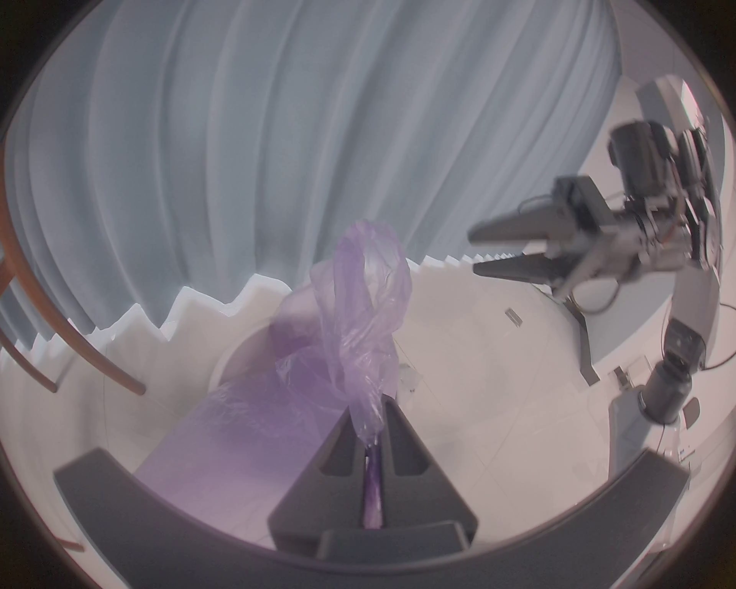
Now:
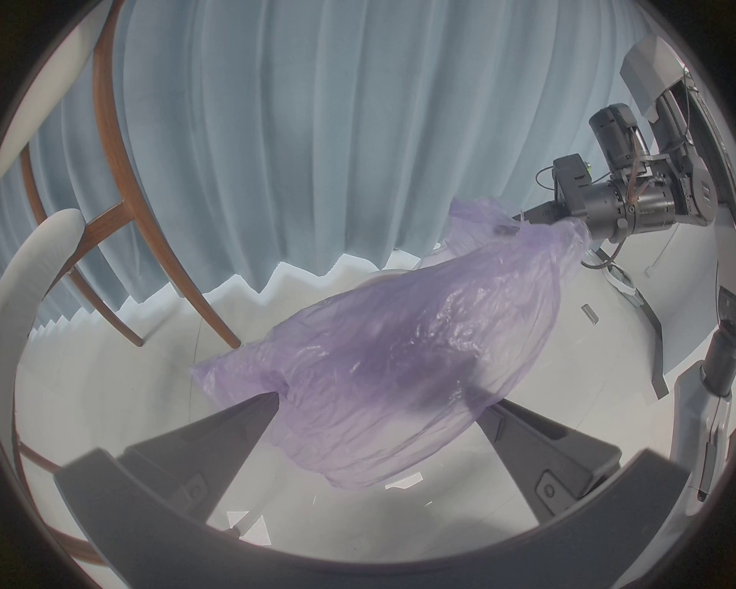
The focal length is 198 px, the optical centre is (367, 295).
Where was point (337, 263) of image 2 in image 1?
[247, 285]
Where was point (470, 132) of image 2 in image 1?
[397, 144]
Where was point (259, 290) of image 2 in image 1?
[158, 324]
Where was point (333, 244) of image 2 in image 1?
[239, 264]
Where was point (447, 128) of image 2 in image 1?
[372, 137]
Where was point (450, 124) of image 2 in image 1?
[375, 132]
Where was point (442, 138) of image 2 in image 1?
[365, 148]
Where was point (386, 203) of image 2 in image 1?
[297, 221]
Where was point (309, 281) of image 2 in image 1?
[216, 308]
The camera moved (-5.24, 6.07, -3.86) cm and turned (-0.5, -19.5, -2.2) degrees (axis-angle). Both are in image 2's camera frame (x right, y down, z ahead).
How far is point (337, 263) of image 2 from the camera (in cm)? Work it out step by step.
Same point in image 1: (247, 285)
Lens distortion: too large to triangulate
Depth ≈ 64.8 cm
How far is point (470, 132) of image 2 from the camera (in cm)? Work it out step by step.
Same point in image 1: (397, 144)
Lens distortion: too large to triangulate
Depth ≈ 36.4 cm
